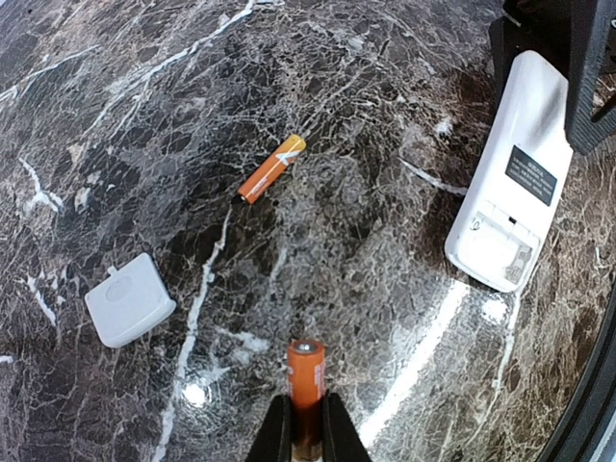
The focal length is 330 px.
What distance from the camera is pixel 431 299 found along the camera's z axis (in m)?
0.16

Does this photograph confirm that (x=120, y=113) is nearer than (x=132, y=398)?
No

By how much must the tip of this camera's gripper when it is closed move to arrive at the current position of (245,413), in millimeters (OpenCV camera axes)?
(-30, 38, 57)

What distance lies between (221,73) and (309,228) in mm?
114

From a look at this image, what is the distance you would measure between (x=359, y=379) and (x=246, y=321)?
0.06 metres

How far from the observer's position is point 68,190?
6.88 inches

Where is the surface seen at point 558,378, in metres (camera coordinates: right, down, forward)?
(0.160, 0.091, 0.147)

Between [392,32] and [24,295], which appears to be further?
[392,32]

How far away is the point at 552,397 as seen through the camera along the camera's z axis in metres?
0.14

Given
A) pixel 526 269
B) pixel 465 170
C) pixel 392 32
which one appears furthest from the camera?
pixel 392 32

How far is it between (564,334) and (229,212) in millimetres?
215

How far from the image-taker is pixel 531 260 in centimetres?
14.4

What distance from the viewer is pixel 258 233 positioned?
16.8 centimetres

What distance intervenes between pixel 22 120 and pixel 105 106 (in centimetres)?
8.9

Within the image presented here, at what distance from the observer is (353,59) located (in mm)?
190

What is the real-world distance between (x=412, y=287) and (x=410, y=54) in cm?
15.1

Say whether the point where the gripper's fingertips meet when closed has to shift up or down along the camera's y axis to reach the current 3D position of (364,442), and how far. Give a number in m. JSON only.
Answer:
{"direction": "down", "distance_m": 0.054}

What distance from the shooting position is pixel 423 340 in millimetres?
155

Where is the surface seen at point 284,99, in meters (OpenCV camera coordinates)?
(-0.009, -0.078, 0.184)

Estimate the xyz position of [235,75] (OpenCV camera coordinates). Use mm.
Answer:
(-40, -98, 188)

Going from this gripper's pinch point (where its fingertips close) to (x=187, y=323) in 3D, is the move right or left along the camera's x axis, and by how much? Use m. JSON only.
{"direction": "left", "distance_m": 0.060}

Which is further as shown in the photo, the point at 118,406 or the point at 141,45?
the point at 141,45

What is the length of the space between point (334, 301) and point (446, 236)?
7.0 centimetres

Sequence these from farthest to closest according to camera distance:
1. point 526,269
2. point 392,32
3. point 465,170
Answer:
point 392,32 → point 465,170 → point 526,269

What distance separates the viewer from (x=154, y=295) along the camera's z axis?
15.5cm

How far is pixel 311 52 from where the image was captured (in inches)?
7.52

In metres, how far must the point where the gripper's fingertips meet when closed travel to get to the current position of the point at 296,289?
0.07
